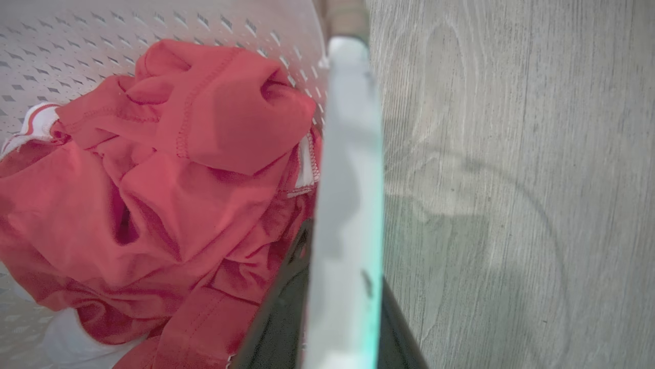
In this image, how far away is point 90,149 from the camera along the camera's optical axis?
0.523 ft

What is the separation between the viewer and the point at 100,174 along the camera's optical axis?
15.8 cm

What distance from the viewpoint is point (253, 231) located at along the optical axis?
0.496ft

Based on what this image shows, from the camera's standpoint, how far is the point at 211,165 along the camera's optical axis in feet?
0.410

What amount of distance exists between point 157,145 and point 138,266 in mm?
76

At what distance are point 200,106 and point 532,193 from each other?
0.245 metres

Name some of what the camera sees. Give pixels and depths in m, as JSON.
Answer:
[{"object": "laundry basket", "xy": [102, 31], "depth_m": 0.140}]

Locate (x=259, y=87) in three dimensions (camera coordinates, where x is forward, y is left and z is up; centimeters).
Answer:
(11.5, 3.0, 4.3)

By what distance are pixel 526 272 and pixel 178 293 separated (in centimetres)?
26.2

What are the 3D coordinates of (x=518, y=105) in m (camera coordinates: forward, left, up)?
(0.201, -0.159, 0.063)

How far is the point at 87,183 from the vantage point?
160mm

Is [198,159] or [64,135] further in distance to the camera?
[64,135]

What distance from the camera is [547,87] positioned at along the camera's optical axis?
0.198m

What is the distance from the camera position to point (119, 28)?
139 mm

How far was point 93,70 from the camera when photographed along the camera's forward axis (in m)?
0.162

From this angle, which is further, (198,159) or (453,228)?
(453,228)

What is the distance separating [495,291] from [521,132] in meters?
0.132
